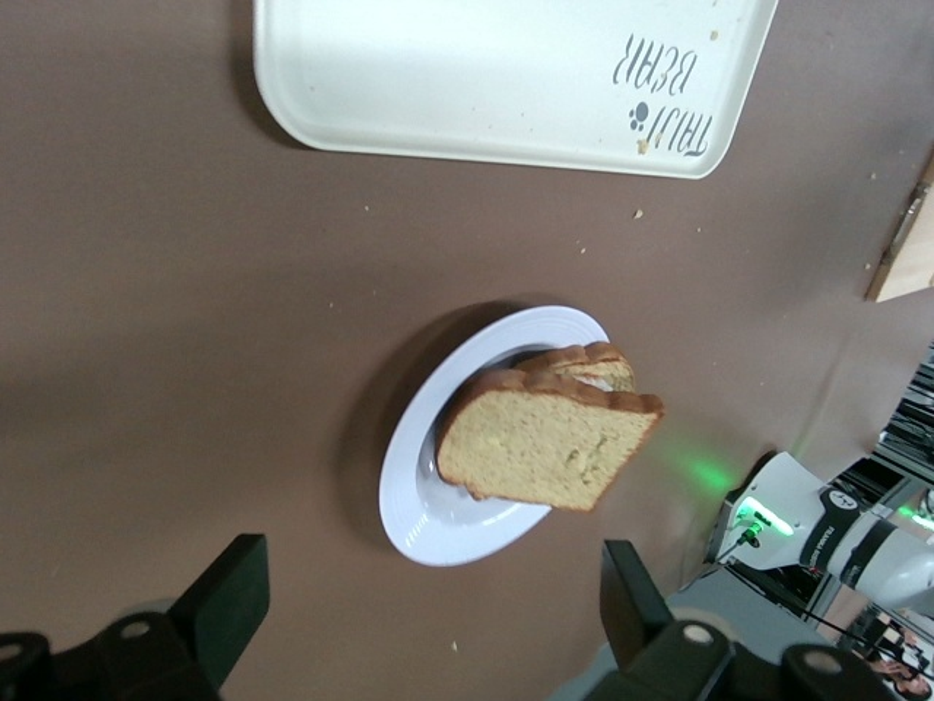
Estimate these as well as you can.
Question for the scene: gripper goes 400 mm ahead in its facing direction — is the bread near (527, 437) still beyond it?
No
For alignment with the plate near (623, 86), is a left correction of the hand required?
No
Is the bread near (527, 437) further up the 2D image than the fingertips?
Yes
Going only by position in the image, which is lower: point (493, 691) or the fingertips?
Point (493, 691)
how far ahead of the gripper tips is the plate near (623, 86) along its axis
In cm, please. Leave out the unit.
23.2
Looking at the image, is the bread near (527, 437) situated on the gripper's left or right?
right
